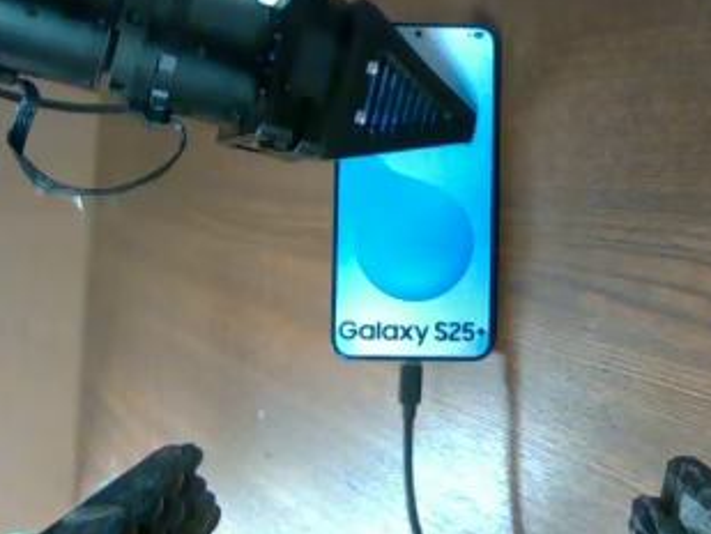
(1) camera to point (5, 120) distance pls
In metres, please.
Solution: 0.872 m
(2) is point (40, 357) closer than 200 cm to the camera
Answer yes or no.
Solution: Yes
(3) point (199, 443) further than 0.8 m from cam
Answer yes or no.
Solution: No
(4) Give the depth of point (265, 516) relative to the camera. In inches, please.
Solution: 21.6 in
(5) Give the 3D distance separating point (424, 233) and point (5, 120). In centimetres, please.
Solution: 68.6 cm
